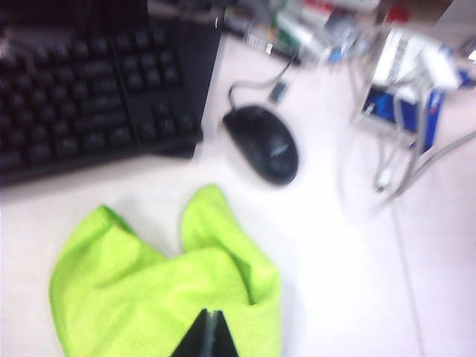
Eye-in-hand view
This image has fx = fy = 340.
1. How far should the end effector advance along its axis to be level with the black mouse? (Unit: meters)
approximately 0.276 metres
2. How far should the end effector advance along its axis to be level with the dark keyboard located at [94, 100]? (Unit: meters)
approximately 0.266 metres
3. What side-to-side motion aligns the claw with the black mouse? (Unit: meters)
right by 0.026 metres
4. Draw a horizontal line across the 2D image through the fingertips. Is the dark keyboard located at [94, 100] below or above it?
above
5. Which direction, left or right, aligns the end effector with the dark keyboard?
left
